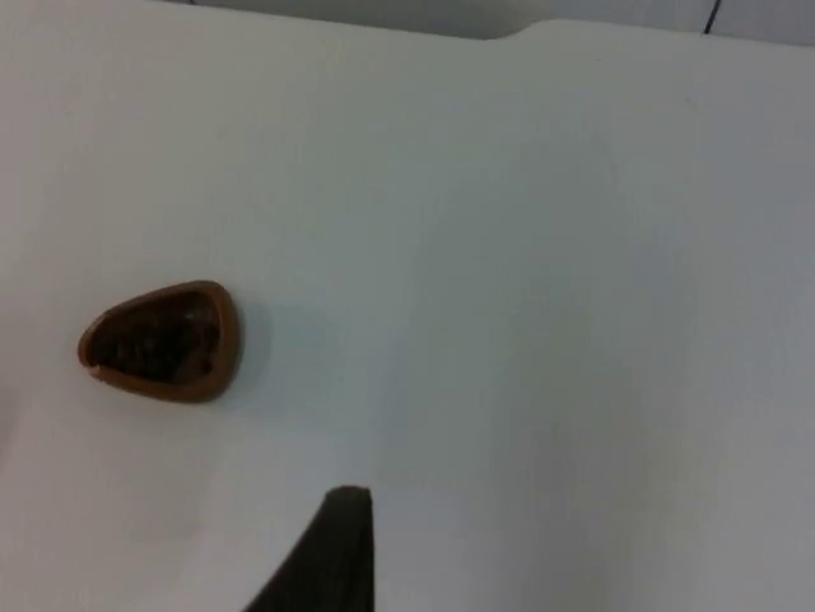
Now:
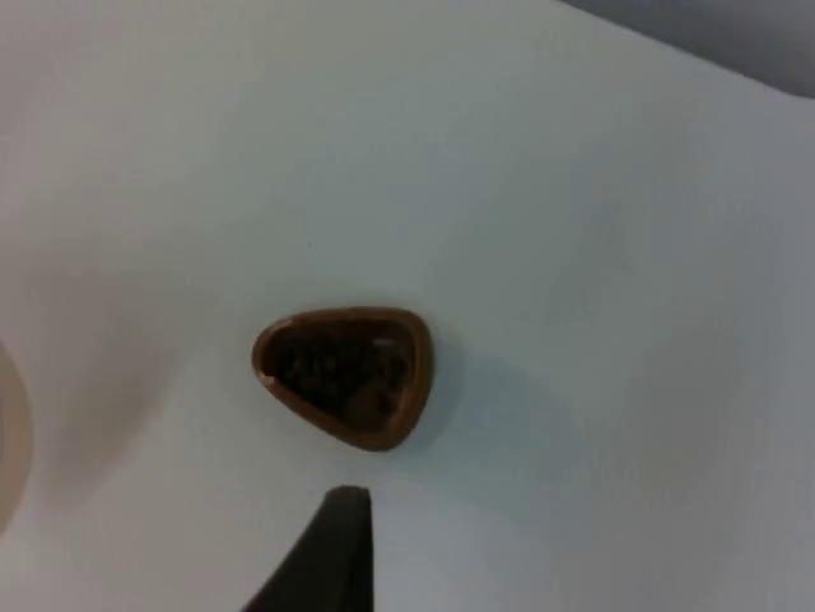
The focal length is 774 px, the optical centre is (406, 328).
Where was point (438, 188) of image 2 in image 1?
[219, 188]
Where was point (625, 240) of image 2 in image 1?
[381, 190]
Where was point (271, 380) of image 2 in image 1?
[97, 368]
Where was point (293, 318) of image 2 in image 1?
[108, 312]
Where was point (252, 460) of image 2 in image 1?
[100, 444]
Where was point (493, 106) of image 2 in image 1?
[252, 117]
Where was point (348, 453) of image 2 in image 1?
[184, 415]
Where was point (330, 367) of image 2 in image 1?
[151, 347]
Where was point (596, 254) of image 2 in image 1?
[360, 206]
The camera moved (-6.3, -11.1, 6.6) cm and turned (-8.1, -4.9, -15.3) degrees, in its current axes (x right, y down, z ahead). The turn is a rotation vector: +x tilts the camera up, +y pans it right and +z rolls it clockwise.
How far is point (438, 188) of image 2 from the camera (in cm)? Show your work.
In image 1: (219, 188)
Lens distortion: small
With the camera's turn undone = (219, 188) rotated by (8.1, 4.9, 15.3) degrees = (340, 38)
Disparity in y = 38 - 188 = -150 px
Pixels from centre = 38 - 328 = -290 px
Depth = (focal length * move down - pixels from centre * move ahead) / disparity = (774 * (-11.1) - (-290) * 6.6) / (-150) = (-8591.4 - (-1914)) / (-150) = -6677.4 / (-150) = 44.5 cm
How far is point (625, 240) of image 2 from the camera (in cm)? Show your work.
In image 1: (381, 190)
Lens distortion: small
With the camera's turn undone = (381, 190) rotated by (8.1, 4.9, 15.3) degrees = (501, 81)
Disparity in y = 81 - 240 = -159 px
Pixels from centre = 81 - 328 = -247 px
Depth = (focal length * move down - pixels from centre * move ahead) / disparity = (774 * (-11.1) - (-247) * 6.6) / (-159) = (-8591.4 - (-1630.2)) / (-159) = -6961.2 / (-159) = 43.8 cm
